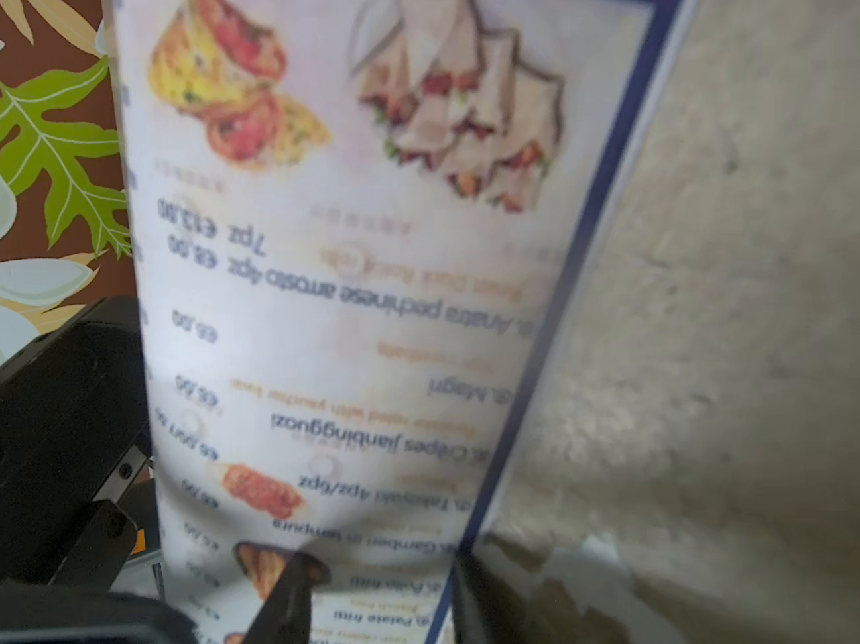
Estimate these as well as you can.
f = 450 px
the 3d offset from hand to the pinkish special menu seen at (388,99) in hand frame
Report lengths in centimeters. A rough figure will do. Right by 0 cm / up by 9 cm / back by 0 cm
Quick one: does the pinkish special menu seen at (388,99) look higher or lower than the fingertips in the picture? Higher
